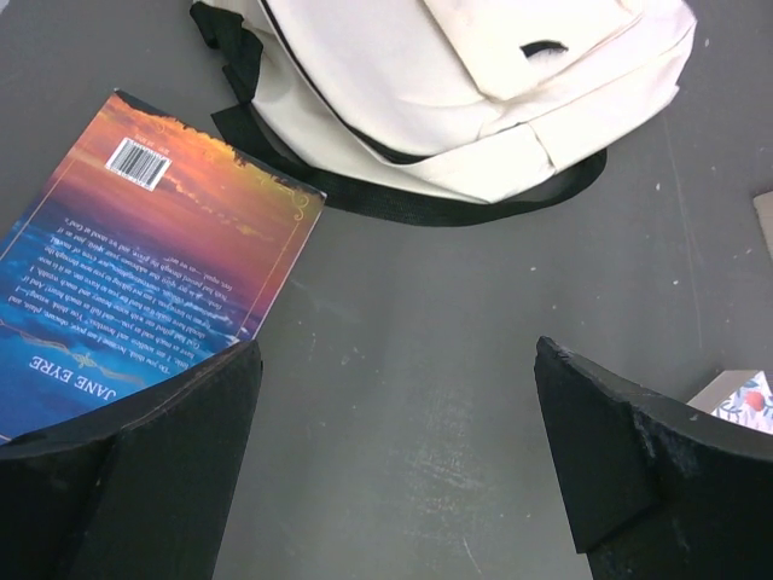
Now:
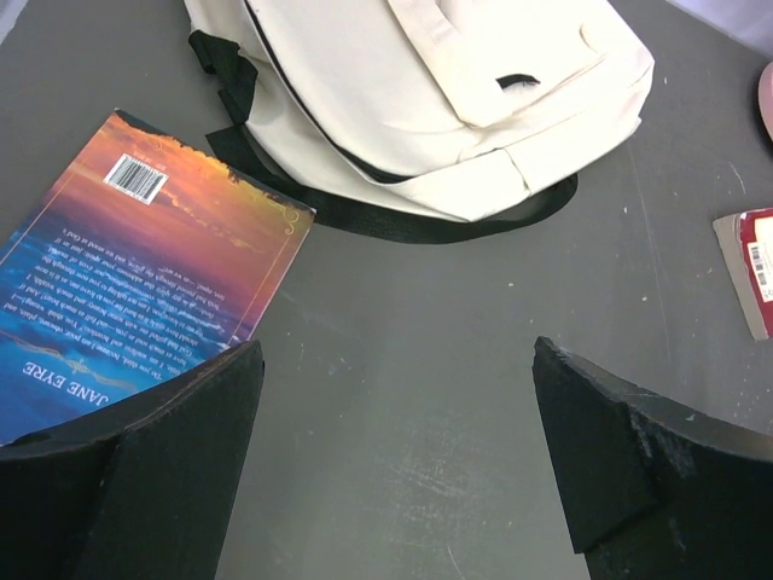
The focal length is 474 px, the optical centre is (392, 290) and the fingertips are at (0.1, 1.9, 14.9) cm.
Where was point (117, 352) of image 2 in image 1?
[124, 345]
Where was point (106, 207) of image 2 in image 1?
[109, 194]
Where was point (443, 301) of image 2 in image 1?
[461, 287]
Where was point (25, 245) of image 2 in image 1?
[28, 236]
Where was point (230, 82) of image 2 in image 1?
[234, 57]
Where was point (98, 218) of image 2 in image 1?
[100, 206]
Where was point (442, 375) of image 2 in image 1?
[459, 364]
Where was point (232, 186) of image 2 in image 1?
[238, 170]
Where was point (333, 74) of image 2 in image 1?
[343, 45]
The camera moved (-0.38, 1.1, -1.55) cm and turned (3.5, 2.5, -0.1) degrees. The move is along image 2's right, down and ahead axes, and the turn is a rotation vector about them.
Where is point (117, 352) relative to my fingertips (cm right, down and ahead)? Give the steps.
In image 1: (124, 345)
Lens distortion: small
With the camera's turn undone = (124, 345) rotated by (-3.5, -2.5, 0.1) degrees = (93, 376)
Shift in x = 93 - 117 = -24 px
Pixels from centre = 93 - 392 = -299 px
Depth = (focal length · move right - pixels from centre · move ahead) / shift = (474 · (-0.38) - (-299) · (-1.55)) / (-24) = (-180.12 - 463.45) / (-24) = -643.57 / (-24) = 26.8 cm
Right of the camera ≈ -15.8 cm
Down from the camera ≈ 3.5 cm
Offset = (right, down, depth) - fingertips = (-15.8, 3.5, 26.8) - (0.1, 1.9, 14.9) = (-15.9, 1.6, 11.9) cm
Between the fingers? no
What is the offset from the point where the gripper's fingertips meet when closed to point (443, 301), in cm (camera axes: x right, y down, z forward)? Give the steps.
In image 1: (461, 287)
Lens distortion: small
With the camera's turn undone = (461, 287) rotated by (-3.5, -2.5, 0.1) degrees = (440, 316)
Shift in y = 316 - 301 = 15 px
Pixels from centre = 316 - 290 = 26 px
Depth = (focal length · move down - pixels from centre · move ahead) / shift = (474 · 1.1 - 26 · (-1.55)) / 15 = (521.4 - (-40.3)) / 15 = 561.7 / 15 = 37.4 cm
Right of the camera = (x - centre x) · depth / focal length = (443 - 392) · 37.4 / 474 = 4.0 cm
Down from the camera = (y - centre y) · depth / focal length = (301 - 290) · 37.4 / 474 = 0.9 cm
Offset = (right, down, depth) - fingertips = (4.0, 0.9, 37.4) - (0.1, 1.9, 14.9) = (3.9, -1.0, 22.5) cm
Between the fingers? no
